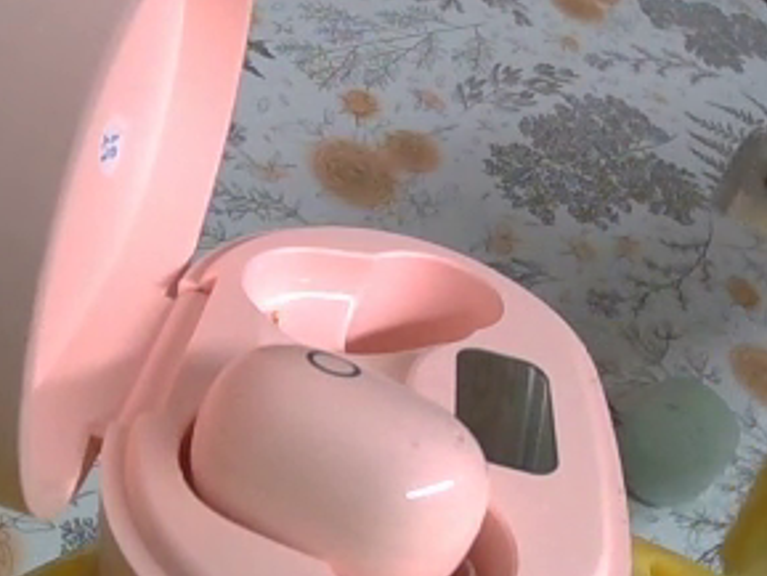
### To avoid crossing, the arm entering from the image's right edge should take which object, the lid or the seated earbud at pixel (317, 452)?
the seated earbud

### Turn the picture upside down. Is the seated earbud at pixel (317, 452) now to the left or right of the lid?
left

